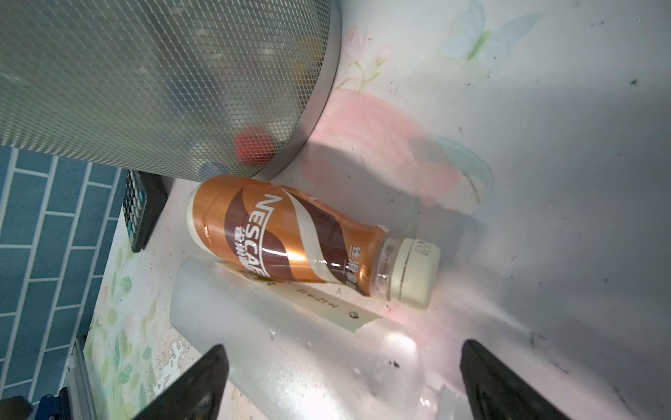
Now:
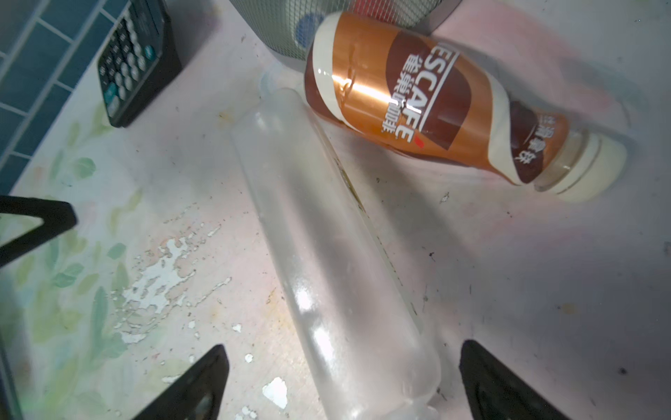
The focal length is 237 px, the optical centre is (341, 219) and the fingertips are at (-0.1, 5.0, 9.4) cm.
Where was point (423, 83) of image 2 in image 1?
[251, 234]
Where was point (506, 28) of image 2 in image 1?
[364, 118]
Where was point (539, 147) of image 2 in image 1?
[354, 267]
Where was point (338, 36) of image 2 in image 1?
[197, 201]
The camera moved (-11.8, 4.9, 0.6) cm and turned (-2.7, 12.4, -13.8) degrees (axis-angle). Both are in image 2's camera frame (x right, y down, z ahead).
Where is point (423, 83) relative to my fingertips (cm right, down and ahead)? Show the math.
In image 1: (251, 234)
Lens distortion: small
With the camera's turn undone = (251, 234) rotated by (2.7, -12.4, 13.8) degrees = (187, 193)
Shift in x = 187 - 423 = -236 px
Pixels from centre = 187 - 341 = -154 px
Depth = (focal length * move right - pixels from centre * move ahead) / shift = (237 * (-11.8) - (-154) * 0.6) / (-236) = (-2796.6 - (-92.4)) / (-236) = -2704.2 / (-236) = 11.5 cm
Right of the camera: about 4.0 cm
Down from the camera: about -6.2 cm
From the fingertips = (right, down, depth) - fingertips = (4.0, -6.2, 11.5) - (-0.1, 5.0, 9.4) = (4.1, -11.2, 2.1) cm
Between the fingers? no
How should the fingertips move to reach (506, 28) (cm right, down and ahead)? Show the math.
In image 1: (364, 118)
Lens distortion: small
With the camera's turn undone = (364, 118) rotated by (2.7, -12.4, 13.8) degrees = (338, 108)
Shift in x = 338 - 506 = -168 px
Pixels from centre = 338 - 341 = -3 px
Depth = (focal length * move right - pixels from centre * move ahead) / shift = (237 * (-11.8) - (-3) * 0.6) / (-168) = (-2796.6 - (-1.8)) / (-168) = -2794.8 / (-168) = 16.6 cm
Right of the camera: about 11.6 cm
Down from the camera: about -12.6 cm
From the fingertips = (right, down, depth) - fingertips = (11.6, -12.6, 16.6) - (-0.1, 5.0, 9.4) = (11.7, -17.6, 7.2) cm
Between the fingers? no
